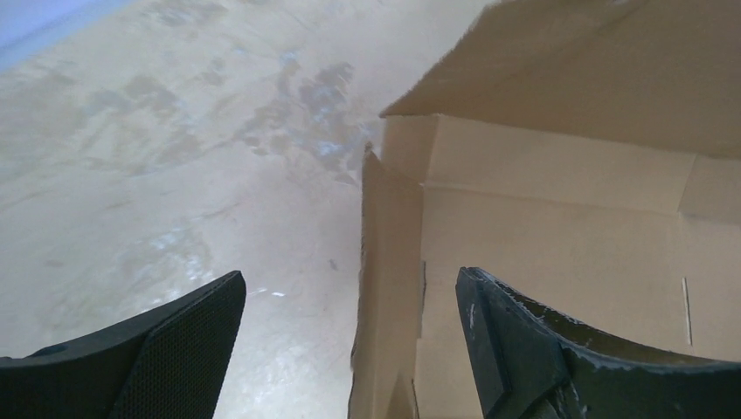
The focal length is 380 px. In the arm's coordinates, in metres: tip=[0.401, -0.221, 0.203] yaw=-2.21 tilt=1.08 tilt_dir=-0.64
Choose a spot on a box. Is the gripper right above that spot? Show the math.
Box: at (554, 175)
Where the gripper would land: (361, 290)
Error right in the image ≈ 0.177 m
Error up in the image ≈ 0.105 m
Image right, in the arm's axes = (cos(yaw), sin(yaw)) = (cos(-2.21), sin(-2.21)) = (-0.597, -0.803)
Image up, in the arm's axes = (-sin(yaw), cos(yaw)) = (0.803, -0.597)
Move = error right × image right + error up × image up = 0.177 × (-0.597, -0.803) + 0.105 × (0.803, -0.597) = (-0.021, -0.205) m
Goal = tip + move = (0.401, -0.221) + (-0.021, -0.205) = (0.380, -0.426) m
Length of the move = √((-0.021)² + (-0.205)²) = 0.206 m
Lined up (within 0.02 m)? 0.206 ≥ 0.02, so no
